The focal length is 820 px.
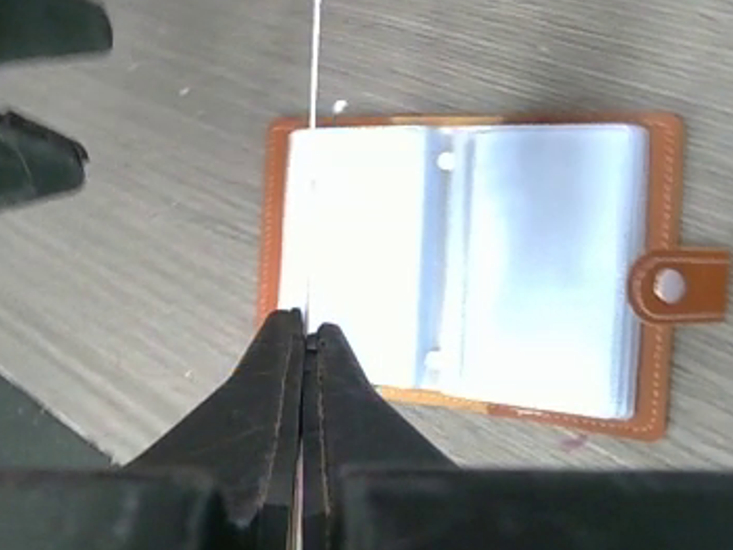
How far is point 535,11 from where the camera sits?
280 mm

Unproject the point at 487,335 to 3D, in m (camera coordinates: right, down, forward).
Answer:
(0.041, 0.020, 0.283)

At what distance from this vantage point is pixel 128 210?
0.37m

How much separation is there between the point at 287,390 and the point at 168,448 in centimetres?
2.3

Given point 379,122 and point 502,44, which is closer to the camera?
point 502,44

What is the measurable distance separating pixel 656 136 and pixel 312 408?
197 millimetres

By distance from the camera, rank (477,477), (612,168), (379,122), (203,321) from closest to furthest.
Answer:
(477,477) → (612,168) → (379,122) → (203,321)

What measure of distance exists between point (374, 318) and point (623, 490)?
269 mm

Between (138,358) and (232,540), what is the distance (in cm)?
34.2

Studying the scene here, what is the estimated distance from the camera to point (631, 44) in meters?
0.27

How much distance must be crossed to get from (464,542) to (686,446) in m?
0.25

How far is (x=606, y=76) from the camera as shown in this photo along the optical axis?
0.886ft

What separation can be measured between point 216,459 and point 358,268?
0.742 feet

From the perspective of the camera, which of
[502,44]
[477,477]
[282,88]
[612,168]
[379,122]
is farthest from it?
[282,88]

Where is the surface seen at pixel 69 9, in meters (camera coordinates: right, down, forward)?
(-0.090, -0.080, 0.239)

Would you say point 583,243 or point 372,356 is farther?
point 372,356

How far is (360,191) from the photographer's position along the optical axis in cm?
30.5

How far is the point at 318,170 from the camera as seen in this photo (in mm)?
314

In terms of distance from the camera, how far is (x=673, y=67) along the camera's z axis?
260mm

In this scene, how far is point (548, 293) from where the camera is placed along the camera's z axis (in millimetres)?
273

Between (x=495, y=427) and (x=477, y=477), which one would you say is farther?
(x=495, y=427)

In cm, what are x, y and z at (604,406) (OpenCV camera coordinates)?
(7.5, 4.1, 26.6)

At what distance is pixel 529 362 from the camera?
27.6 cm
